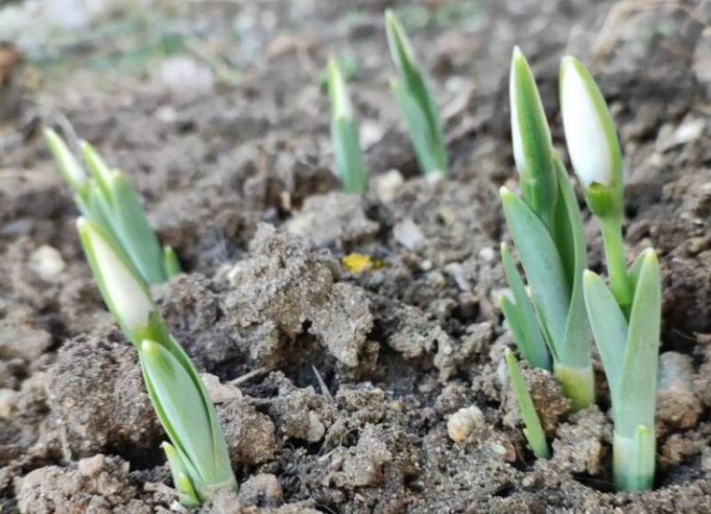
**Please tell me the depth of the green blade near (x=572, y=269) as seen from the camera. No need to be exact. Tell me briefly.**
The camera is separated from the green blade near (x=572, y=269) by 235 mm.

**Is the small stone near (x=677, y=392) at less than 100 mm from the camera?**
No.

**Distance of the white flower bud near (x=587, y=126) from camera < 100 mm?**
No.

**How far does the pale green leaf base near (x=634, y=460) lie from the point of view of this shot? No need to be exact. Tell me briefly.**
In camera coordinates, the pale green leaf base near (x=634, y=460) has a depth of 230 mm.

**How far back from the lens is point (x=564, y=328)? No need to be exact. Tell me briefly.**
Looking through the camera, point (x=564, y=328) is about 237 mm away.

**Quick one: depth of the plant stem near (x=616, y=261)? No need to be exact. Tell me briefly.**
Along the camera's viewing axis, the plant stem near (x=616, y=261) is 223 mm out.

